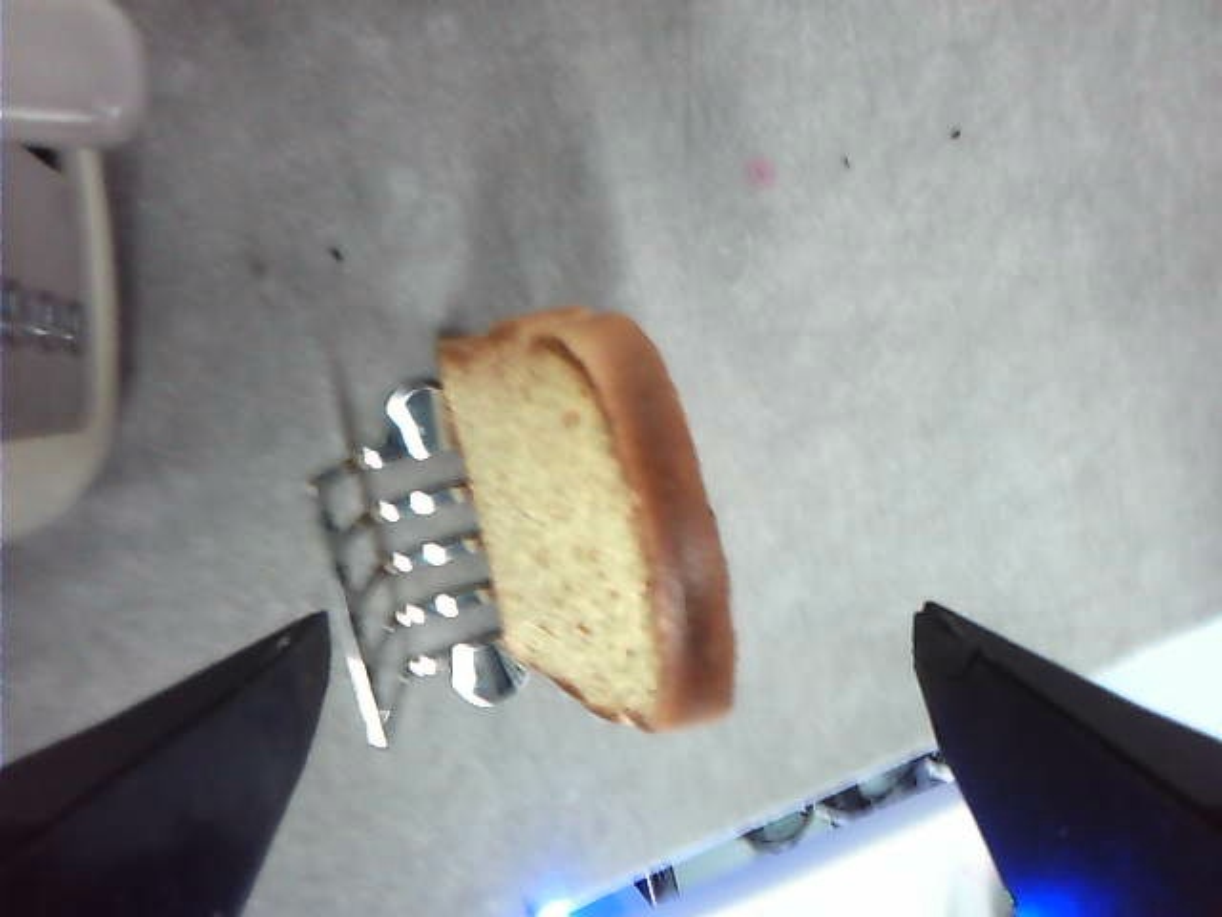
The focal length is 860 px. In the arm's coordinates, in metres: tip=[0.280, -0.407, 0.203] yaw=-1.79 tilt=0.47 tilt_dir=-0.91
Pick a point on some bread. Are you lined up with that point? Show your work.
Bread: at (566, 415)
Where the gripper would land: (466, 533)
Error right in the picture: about 0.009 m
Error up in the picture: about 0.037 m
Picture right, in the arm's axes = (cos(yaw), sin(yaw)) = (cos(-1.79), sin(-1.79)) = (-0.217, -0.976)
Picture up, in the arm's axes = (-sin(yaw), cos(yaw)) = (0.976, -0.217)
Move = error right * picture right + error up * picture up = 0.009 * (-0.217, -0.976) + 0.037 * (0.976, -0.217) = (0.034, -0.017) m
New position = tip + move = (0.280, -0.407) + (0.034, -0.017) = (0.314, -0.424) m
Distance to move = sqrt(0.034^2 + (-0.017)^2) = 0.038 m
Lined up (within 0.02 m)? 0.038 >= 0.02, so no
